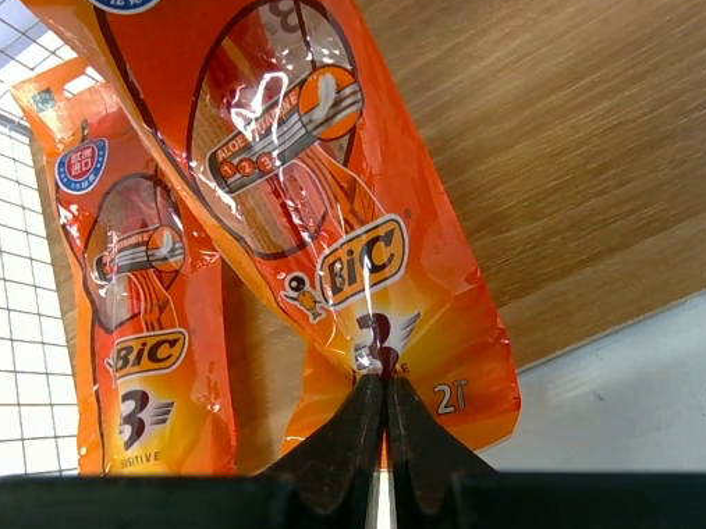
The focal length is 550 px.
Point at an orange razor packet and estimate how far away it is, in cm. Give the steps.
Location: (256, 89)
Edge pixels: (210, 235), (409, 117)
Span in the image = sqrt((409 - 210)^2 + (235 - 117)^2) = 231 px
True span: about 5.7 cm
Distance from the camera = focal length * true span / span in the image = 550 * 5.7 / 231 = 13.6 cm
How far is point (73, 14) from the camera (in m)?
0.12
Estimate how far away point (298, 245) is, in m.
0.13
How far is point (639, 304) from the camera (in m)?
0.15
